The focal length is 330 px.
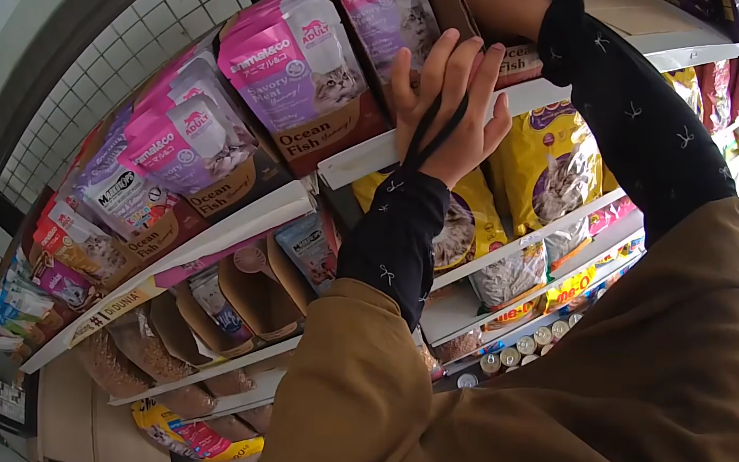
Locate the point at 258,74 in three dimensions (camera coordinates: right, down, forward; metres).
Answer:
(-0.082, -0.116, 0.214)

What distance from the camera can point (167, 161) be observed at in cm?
21.9

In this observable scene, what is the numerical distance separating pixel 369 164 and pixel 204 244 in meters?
0.188

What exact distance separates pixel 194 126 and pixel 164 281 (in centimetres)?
21.0

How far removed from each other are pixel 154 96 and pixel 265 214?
157mm

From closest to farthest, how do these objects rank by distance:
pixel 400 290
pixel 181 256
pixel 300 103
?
pixel 300 103 → pixel 400 290 → pixel 181 256

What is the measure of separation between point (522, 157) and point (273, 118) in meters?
0.333

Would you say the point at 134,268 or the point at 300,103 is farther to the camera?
the point at 134,268

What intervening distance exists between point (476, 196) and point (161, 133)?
1.446 ft

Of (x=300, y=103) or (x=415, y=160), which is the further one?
(x=415, y=160)

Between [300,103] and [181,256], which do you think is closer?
[300,103]

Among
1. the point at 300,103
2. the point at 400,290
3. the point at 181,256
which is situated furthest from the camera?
the point at 181,256

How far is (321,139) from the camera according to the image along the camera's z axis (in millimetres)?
287

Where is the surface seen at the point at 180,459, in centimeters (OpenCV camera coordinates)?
(-85.8, 97.9, 100.9)

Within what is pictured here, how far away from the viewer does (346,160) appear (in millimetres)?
306

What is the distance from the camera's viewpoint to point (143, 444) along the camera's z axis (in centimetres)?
90.4

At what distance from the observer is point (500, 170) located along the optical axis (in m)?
0.464

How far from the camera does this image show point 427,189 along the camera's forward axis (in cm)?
28.6

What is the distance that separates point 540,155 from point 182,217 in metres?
0.452

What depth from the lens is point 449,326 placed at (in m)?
0.777

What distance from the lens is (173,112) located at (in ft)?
0.642

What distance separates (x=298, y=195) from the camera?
1.014ft

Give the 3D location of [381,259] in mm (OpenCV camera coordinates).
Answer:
(10, 24, 281)
